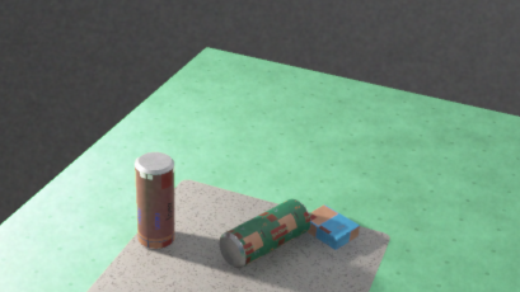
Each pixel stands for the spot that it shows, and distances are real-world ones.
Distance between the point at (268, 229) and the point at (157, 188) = 16 cm
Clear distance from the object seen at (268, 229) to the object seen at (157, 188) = 7 cm
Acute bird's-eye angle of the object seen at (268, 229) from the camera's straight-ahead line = 44 degrees
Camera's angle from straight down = 59 degrees
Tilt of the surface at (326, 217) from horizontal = 0 degrees
